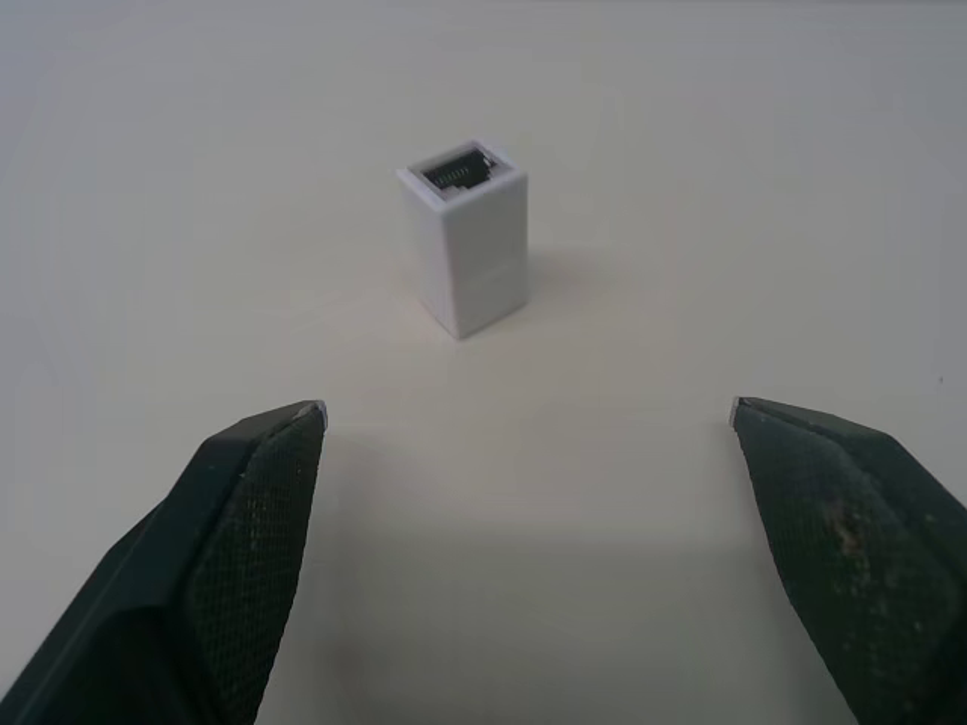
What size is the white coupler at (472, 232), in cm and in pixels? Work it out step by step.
Actual span ≈ 3.8 cm
Endpoints: (456, 146), (490, 323)
Apparent span = √((490 - 456)² + (323 - 146)²) = 180 px
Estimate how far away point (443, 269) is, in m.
0.115
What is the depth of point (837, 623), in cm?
7.0
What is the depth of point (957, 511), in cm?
6.2
